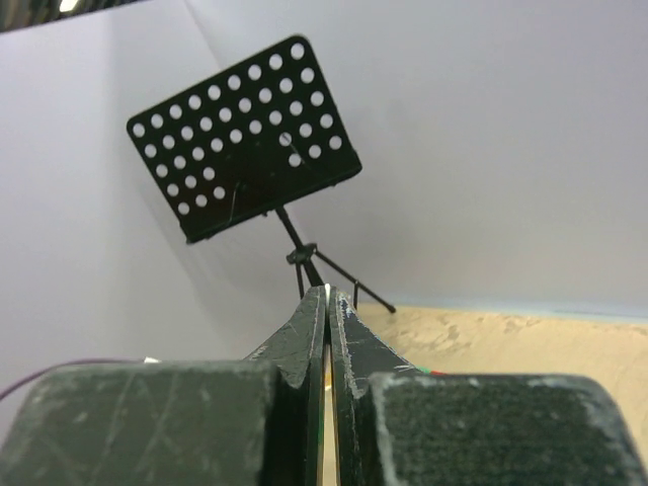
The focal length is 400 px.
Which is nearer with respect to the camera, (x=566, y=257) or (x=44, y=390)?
(x=44, y=390)

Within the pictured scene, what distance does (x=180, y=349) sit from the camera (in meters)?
0.923

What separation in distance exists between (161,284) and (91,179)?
0.262 metres

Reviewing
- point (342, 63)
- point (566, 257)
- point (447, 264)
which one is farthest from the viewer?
point (447, 264)

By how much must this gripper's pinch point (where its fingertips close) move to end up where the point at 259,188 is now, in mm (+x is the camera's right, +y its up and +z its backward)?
(-143, 138, -646)

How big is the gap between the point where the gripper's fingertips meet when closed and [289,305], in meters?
1.027

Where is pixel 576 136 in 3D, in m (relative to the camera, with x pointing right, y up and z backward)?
(0.401, 0.185, -0.646)

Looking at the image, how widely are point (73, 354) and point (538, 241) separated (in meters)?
0.941

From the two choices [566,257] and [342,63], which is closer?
[566,257]

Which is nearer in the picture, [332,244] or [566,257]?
[566,257]

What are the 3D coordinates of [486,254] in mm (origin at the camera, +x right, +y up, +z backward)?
(340, -12, -875)

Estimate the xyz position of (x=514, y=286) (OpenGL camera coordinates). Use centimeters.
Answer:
(40.3, -8.1, -87.3)

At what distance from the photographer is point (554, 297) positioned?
831 millimetres

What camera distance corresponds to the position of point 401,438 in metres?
0.030

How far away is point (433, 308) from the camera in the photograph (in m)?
1.008

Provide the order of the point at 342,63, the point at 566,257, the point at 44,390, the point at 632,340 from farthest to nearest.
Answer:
the point at 342,63 > the point at 566,257 > the point at 632,340 > the point at 44,390

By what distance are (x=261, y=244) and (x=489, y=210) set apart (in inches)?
23.40

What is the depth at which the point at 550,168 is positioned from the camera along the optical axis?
2.293ft

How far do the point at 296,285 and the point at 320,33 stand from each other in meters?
0.665

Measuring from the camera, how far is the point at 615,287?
0.742 metres

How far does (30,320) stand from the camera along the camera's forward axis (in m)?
0.724

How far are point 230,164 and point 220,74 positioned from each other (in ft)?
0.538

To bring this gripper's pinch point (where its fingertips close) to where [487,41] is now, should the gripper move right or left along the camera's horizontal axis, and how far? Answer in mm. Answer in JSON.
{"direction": "right", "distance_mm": 256}

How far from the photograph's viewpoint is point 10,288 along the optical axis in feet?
2.314

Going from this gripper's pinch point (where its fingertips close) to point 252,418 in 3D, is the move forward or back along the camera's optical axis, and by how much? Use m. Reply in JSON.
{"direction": "back", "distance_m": 0.117}

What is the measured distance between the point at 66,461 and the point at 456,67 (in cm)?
78.7

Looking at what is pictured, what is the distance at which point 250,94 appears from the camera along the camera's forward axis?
73.0 centimetres
